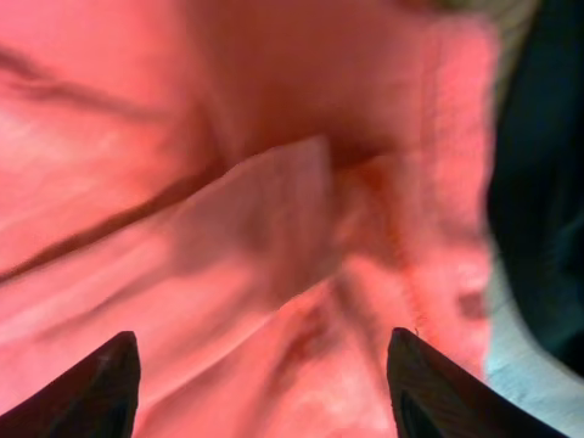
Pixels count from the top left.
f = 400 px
<question>What's the distance to point (572, 56) from the camera position?
A: 0.121 m B: 0.074 m</question>
<answer>A</answer>
<question>Checking: how far is point (11, 33) from my camera right now?
A: 0.140 m B: 0.200 m</question>
<answer>A</answer>
<question>Does point (534, 201) fall at a range of less than 0.2 m from the camera?
A: Yes B: No</question>
<answer>A</answer>
<question>please estimate depth for point (360, 293)
A: 0.141 m B: 0.297 m</question>
<answer>A</answer>
<question>How far from the camera would you say point (331, 286) is?
A: 0.287 m B: 0.581 m C: 0.142 m D: 1.175 m</question>
<answer>C</answer>
<question>Find the distance between point (572, 56) and point (360, 293).
A: 0.022 m B: 0.096 m C: 0.046 m D: 0.200 m</question>
<answer>B</answer>
<question>What's the depth to point (303, 134)?
A: 0.258 m B: 0.138 m</question>
<answer>B</answer>
<question>Please give distance of point (303, 134) from point (534, 201).
A: 0.075 m B: 0.116 m</question>
<answer>A</answer>
